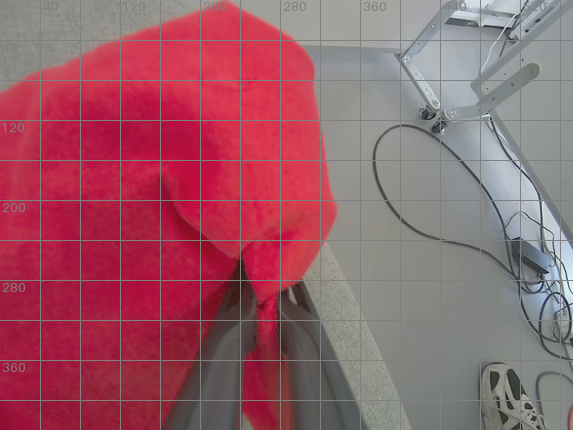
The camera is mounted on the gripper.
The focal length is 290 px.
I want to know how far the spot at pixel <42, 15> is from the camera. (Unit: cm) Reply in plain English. 19.6 cm from the camera.
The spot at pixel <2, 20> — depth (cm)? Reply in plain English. That's 18.0 cm.
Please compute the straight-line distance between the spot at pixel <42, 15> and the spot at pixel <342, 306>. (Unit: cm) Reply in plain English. About 28.5 cm, straight-line.
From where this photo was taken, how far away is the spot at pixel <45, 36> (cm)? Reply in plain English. 18.8 cm.
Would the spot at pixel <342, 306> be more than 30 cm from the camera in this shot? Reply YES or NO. NO
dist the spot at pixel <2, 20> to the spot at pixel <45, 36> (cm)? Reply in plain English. That's roughly 2.9 cm.
